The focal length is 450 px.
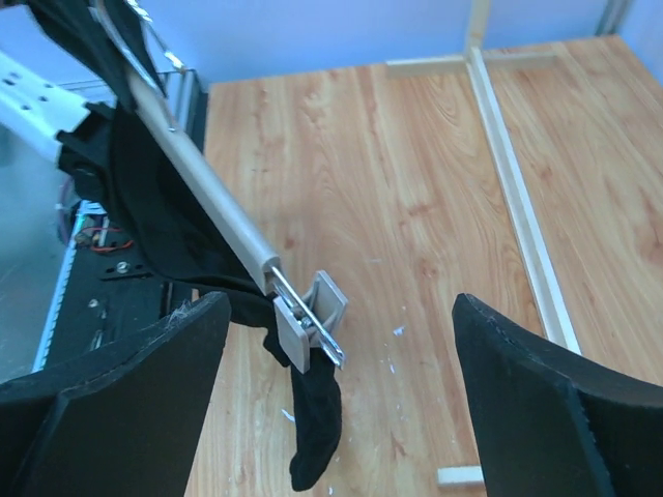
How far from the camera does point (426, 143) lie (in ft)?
2.055

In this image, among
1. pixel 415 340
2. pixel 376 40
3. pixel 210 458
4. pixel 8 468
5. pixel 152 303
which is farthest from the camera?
pixel 376 40

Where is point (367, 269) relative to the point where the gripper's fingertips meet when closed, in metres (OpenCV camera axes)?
(0.039, 0.006, 0.371)

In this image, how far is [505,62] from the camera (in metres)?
0.696

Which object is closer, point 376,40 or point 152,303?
point 152,303

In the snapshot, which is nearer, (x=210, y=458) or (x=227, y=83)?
(x=210, y=458)

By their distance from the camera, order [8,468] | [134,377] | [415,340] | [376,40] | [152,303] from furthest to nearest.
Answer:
1. [376,40]
2. [152,303]
3. [415,340]
4. [134,377]
5. [8,468]

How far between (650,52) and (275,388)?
29.62 inches

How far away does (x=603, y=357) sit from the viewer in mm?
434

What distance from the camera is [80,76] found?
76.5cm

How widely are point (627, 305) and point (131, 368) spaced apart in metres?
0.521

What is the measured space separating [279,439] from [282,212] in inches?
10.80

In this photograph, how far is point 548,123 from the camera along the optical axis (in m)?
0.628

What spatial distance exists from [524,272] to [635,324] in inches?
4.84

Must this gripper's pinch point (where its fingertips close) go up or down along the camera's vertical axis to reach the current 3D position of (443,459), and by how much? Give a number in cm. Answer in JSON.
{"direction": "down", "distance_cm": 17.3}

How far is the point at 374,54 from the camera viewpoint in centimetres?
76.4

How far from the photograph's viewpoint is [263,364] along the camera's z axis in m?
0.467

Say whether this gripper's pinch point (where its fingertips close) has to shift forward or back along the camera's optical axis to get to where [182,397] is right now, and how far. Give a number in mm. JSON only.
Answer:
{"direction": "back", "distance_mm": 37}

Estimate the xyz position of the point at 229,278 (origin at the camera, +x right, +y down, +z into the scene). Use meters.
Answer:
(-0.056, 0.016, 0.250)

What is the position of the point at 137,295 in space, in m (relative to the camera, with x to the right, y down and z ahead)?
(-0.221, 0.054, 0.522)

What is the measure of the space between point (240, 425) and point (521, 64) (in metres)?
0.665

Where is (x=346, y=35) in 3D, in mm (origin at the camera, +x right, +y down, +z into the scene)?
(26, -353, 733)

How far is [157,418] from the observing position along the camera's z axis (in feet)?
0.325

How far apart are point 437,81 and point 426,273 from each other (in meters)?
0.360

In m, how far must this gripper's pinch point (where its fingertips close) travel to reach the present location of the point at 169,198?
0.176

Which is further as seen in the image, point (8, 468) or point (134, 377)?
point (134, 377)

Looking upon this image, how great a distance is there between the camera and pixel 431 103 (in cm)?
67.3
